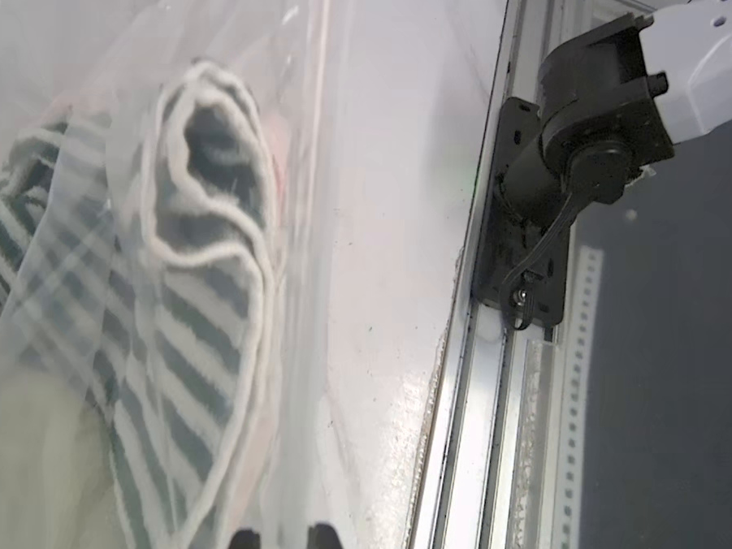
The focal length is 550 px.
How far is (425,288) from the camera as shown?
42.9 centimetres

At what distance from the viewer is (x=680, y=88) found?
343mm

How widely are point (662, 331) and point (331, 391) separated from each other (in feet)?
0.886

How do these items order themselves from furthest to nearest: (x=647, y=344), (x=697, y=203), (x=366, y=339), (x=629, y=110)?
(x=697, y=203), (x=647, y=344), (x=366, y=339), (x=629, y=110)

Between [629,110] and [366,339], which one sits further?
[366,339]

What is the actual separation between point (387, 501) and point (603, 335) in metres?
0.212

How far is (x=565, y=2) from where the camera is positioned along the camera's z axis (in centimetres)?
60.6

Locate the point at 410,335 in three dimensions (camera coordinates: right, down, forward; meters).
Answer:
(0.028, 0.040, 0.411)

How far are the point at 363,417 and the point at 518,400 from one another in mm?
115

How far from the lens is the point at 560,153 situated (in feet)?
1.274

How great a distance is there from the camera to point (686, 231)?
1.739 feet

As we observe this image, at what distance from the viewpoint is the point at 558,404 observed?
0.429m

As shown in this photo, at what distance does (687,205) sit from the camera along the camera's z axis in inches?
21.31

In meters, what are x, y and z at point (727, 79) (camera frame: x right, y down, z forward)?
(0.191, -0.102, 0.339)

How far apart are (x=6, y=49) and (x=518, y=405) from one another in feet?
1.502

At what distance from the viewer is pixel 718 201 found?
555 millimetres

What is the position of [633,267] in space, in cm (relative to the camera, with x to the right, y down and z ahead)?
(20.8, -0.8, 49.7)

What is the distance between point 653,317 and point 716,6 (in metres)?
0.221

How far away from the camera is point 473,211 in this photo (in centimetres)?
47.0

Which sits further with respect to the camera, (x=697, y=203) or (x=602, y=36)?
(x=697, y=203)

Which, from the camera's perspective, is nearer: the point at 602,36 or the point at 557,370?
the point at 602,36

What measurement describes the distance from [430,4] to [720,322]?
0.355m

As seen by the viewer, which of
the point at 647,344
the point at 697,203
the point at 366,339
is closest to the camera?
the point at 366,339
